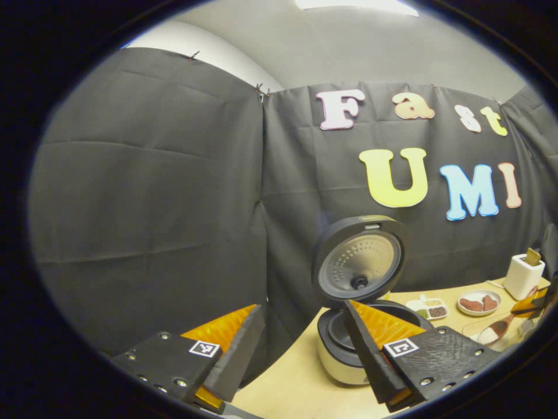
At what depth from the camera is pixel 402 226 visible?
1.073 feet

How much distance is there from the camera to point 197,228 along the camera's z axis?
26.55 inches

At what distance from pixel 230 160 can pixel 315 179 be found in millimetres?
442

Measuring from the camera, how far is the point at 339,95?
926 mm

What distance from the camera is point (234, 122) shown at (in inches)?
35.99

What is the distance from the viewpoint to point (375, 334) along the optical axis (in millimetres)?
79

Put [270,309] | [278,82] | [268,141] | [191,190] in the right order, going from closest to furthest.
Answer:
[191,190], [270,309], [268,141], [278,82]

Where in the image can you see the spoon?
(494,331)

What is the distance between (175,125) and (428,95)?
1.451 m

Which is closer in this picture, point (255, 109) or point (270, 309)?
point (270, 309)

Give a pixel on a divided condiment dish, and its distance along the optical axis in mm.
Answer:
(428,308), 404 mm

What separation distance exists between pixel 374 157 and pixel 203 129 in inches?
32.70

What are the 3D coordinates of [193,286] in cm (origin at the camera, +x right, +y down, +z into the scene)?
(-33.6, 32.5, 59.9)

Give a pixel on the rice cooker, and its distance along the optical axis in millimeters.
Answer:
(341, 350), 242 millimeters

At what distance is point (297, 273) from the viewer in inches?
35.83

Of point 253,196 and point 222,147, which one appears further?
point 253,196

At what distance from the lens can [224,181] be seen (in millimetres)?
825

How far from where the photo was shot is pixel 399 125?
760 mm

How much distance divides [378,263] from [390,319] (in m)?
0.326

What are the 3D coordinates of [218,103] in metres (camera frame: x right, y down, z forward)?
(-0.348, -0.645, 0.819)
